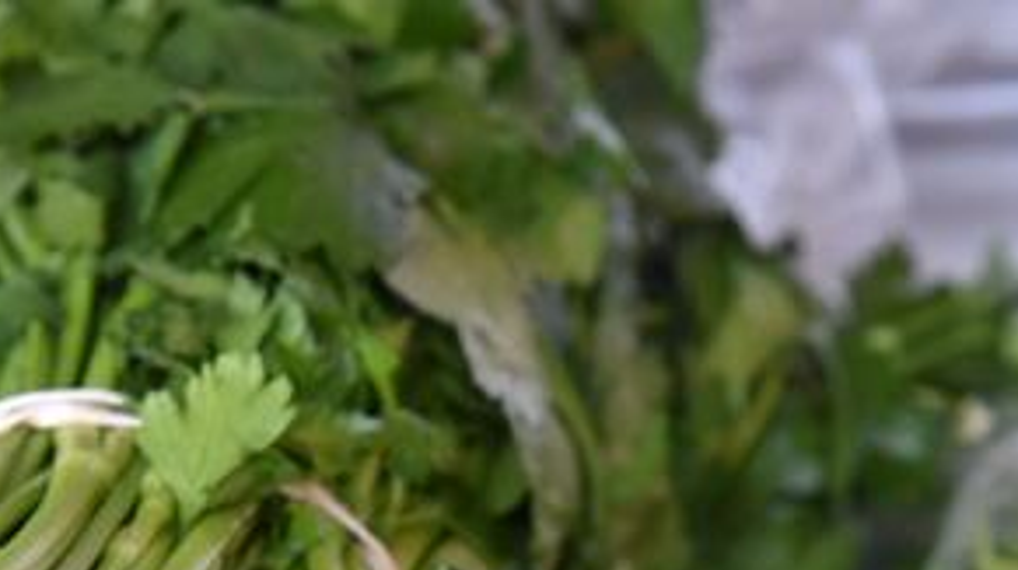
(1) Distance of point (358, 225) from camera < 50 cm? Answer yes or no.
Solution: no
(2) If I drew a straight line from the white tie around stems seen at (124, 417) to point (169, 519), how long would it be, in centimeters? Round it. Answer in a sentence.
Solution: Taking depth into account, the white tie around stems seen at (124, 417) and point (169, 519) are 3 cm apart.
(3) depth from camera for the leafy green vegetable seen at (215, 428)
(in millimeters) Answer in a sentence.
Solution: The leafy green vegetable seen at (215, 428) sits 562 mm from the camera.
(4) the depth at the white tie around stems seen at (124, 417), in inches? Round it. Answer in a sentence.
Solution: From the viewpoint of this photo, the white tie around stems seen at (124, 417) is 23 in away.
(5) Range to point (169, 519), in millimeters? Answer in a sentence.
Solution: Seen from the camera, point (169, 519) lies at a depth of 570 mm.
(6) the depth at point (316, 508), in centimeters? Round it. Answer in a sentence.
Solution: Looking through the camera, point (316, 508) is about 58 cm away.
